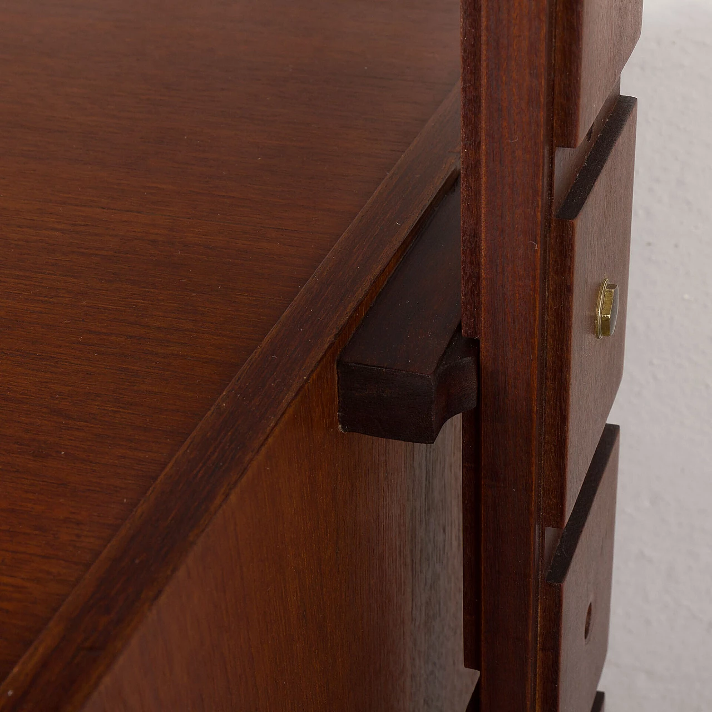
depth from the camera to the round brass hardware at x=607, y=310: 12.7 inches
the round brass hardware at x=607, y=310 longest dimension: 0.5 inches
